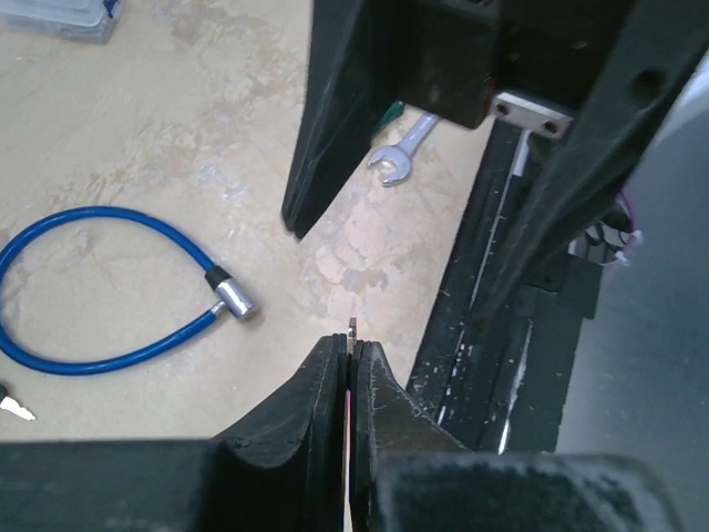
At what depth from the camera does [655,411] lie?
0.452 meters

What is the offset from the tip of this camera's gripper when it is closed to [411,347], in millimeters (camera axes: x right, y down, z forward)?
(57, 56, 324)

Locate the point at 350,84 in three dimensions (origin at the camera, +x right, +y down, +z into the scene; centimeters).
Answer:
(-0.1, -5.9, 15.7)

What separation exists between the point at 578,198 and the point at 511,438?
0.359 m

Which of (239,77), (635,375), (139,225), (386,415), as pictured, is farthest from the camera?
(239,77)

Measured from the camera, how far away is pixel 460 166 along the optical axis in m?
0.557

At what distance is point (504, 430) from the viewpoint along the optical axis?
437mm

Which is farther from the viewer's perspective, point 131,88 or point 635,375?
point 131,88

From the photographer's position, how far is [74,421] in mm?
433

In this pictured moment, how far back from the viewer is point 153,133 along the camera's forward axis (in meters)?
0.553

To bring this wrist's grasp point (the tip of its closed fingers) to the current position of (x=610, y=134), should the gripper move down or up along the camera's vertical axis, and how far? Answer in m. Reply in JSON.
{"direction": "up", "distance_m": 0.060}

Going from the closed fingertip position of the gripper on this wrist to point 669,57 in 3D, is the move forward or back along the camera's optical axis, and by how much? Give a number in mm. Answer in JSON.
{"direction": "back", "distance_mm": 33}

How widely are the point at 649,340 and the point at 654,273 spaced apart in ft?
0.259

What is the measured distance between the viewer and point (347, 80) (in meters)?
0.154

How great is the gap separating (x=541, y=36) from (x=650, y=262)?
0.454 meters

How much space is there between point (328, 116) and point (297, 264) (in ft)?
1.162

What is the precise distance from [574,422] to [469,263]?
0.187 meters

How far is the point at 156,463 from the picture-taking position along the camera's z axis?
0.107 ft

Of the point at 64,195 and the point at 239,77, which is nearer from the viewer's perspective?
the point at 64,195

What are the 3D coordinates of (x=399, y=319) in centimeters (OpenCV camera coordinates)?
(4.6, 5.4, 48.3)

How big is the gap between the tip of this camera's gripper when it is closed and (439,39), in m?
0.112

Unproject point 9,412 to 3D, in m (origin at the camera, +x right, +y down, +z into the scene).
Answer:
(-0.305, 0.130, 0.434)

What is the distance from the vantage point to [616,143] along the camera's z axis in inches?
4.92

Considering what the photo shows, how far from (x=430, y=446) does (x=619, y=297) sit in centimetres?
50.4

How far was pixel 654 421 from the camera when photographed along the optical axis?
1.471 feet

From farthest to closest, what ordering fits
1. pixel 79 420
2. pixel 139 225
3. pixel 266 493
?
pixel 139 225 → pixel 79 420 → pixel 266 493

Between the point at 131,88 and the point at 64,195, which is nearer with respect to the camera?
the point at 64,195
